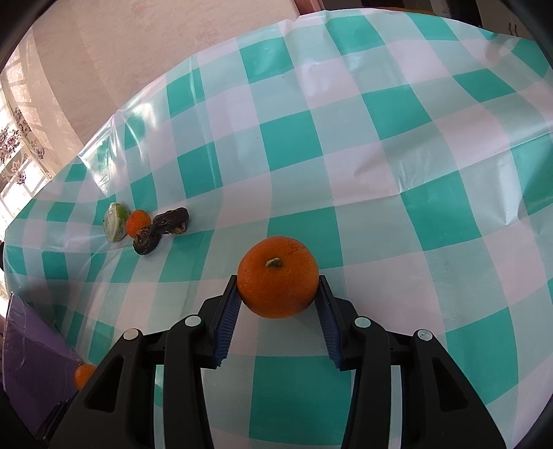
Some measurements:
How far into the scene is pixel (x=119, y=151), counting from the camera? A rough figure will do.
Pixel (x=119, y=151) lies at roughly 269 mm from the camera.
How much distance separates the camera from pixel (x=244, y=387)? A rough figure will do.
Pixel (x=244, y=387) sits 101 mm from the camera.
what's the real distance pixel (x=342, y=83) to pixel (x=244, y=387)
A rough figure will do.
A string stretched from pixel (x=342, y=83) to pixel (x=244, y=387) would measure 274 mm.
